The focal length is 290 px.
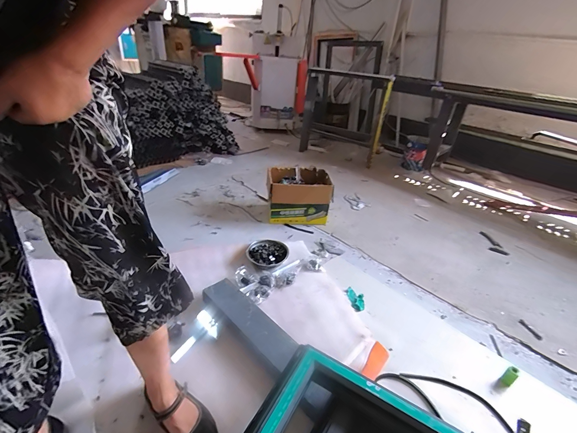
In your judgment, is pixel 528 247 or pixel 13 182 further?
pixel 528 247

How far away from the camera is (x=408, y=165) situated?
8.189 ft

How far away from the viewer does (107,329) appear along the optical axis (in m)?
0.912

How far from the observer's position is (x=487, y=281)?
1.283m

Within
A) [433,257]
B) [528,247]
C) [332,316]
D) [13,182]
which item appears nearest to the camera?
[13,182]

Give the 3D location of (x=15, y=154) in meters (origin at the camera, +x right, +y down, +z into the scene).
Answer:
(-0.388, -0.088, 0.411)

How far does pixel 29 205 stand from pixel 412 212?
5.991 ft

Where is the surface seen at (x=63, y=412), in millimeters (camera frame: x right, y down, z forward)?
(-546, 476, 701)

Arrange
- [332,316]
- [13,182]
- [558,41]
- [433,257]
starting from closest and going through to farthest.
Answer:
[13,182]
[332,316]
[433,257]
[558,41]

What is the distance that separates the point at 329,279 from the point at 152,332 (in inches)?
29.47

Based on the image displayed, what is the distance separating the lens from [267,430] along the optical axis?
0.548 metres

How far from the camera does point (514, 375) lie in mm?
859

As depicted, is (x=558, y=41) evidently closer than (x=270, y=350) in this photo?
No

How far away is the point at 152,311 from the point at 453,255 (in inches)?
55.04

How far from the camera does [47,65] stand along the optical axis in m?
0.325

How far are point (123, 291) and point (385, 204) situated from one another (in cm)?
171.1

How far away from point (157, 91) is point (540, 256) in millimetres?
2418

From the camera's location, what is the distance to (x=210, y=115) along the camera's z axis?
2.204 metres

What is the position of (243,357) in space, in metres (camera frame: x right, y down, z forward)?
(-0.133, 0.414, 0.852)

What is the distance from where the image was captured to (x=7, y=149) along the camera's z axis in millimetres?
409

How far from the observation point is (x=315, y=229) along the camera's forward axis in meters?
1.542

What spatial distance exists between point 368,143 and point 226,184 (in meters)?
1.348

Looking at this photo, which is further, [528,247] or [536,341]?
[528,247]
